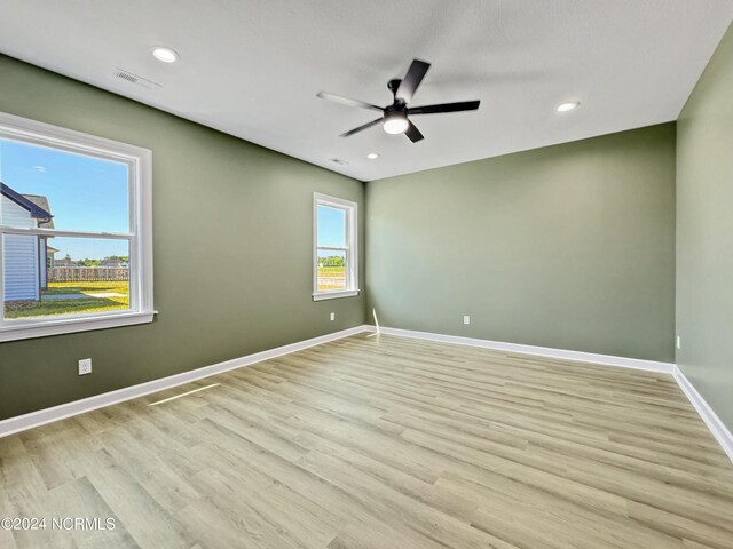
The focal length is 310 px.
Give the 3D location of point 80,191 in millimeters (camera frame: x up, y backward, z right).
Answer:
(704, -2664, -2424)

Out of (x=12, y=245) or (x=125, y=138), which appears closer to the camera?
(x=12, y=245)

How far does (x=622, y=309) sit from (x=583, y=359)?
75 centimetres

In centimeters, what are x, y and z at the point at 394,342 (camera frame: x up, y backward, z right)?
(-106, -487, 44)

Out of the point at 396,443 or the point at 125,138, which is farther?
the point at 125,138

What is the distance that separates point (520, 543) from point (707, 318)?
7.77 ft

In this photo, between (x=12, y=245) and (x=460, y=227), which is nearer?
(x=12, y=245)

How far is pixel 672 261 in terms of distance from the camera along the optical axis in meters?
3.41

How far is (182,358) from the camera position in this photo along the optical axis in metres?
3.25

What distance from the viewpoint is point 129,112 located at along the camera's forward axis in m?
2.87

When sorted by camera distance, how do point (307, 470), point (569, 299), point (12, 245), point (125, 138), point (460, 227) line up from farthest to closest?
point (460, 227) → point (569, 299) → point (125, 138) → point (12, 245) → point (307, 470)

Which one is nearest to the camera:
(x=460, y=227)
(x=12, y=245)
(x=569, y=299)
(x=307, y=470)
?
(x=307, y=470)

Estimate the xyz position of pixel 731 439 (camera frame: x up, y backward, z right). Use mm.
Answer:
(-1032, -1958, 2275)

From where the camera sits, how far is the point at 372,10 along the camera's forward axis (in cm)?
187

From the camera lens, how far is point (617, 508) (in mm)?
1552

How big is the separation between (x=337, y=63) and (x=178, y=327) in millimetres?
2865

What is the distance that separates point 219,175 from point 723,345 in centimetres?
462

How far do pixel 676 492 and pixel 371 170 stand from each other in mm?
4702

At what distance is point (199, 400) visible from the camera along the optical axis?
2.82m

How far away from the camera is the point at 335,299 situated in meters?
5.15

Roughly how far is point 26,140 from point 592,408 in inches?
196

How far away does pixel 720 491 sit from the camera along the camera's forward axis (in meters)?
1.65

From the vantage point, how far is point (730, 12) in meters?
1.88
